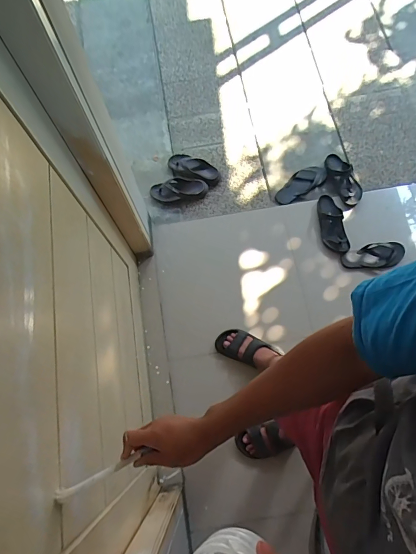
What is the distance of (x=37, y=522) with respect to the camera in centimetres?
49.5

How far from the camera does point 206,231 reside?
1.70 meters

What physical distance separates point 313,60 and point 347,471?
2.19 metres

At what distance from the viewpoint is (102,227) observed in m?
1.10

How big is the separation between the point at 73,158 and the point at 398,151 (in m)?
1.58

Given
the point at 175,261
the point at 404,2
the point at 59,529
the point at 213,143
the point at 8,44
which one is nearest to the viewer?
the point at 59,529

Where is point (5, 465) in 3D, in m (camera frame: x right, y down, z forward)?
(-0.253, 0.236, 0.456)

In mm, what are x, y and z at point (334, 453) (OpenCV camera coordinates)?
(177, 246, 508)

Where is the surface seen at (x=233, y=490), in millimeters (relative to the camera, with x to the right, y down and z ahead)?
(94, 786, 1340)

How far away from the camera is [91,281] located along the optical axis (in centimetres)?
91.9

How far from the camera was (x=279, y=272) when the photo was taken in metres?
1.58

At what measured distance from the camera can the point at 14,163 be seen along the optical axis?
0.59 m

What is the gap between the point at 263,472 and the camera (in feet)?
4.40

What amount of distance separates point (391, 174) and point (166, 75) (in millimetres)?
1294

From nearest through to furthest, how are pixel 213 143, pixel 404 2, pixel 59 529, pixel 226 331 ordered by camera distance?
pixel 59 529, pixel 226 331, pixel 213 143, pixel 404 2

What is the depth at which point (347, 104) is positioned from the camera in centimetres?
189.3

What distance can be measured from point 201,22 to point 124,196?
1559mm

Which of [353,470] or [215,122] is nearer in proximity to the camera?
[353,470]

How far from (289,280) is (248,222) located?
340mm

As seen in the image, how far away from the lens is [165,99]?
6.424 ft

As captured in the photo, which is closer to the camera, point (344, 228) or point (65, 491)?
point (65, 491)

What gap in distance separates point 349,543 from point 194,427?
0.787 feet

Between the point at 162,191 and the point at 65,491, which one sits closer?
the point at 65,491
